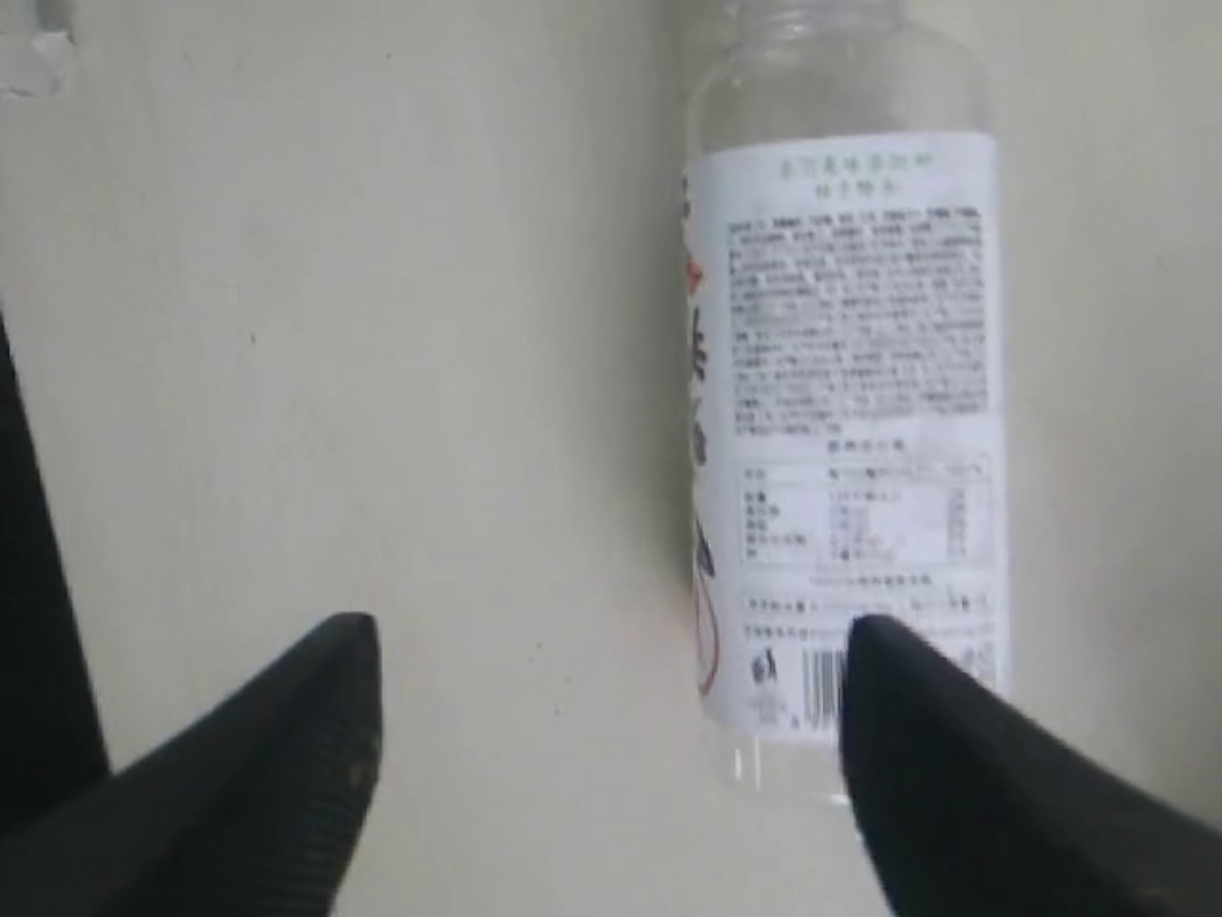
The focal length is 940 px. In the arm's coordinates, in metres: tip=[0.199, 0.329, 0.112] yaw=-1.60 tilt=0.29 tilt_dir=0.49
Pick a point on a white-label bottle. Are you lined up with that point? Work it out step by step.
White-label bottle: pixel (841, 383)
Going straight down, the gripper lands at: (677, 495)
Offset right in the image: about 0.034 m
Offset up in the image: about 0.036 m
Image right, in the arm's axes = (cos(yaw), sin(yaw)) = (cos(-1.60), sin(-1.60)) = (-0.029, -1.000)
Image up, in the arm's axes = (-sin(yaw), cos(yaw)) = (1.000, -0.029)
Move = offset right * image right + offset up * image up = 0.034 * (-0.029, -1.000) + 0.036 * (1.000, -0.029) = (0.035, -0.035) m
Target = tip + move = (0.199, 0.329) + (0.035, -0.035) = (0.234, 0.294) m
Distance to move = sqrt(0.035^2 + (-0.035)^2) = 0.049 m
Lined up (within 0.02 m)? 0.049 >= 0.02, so no
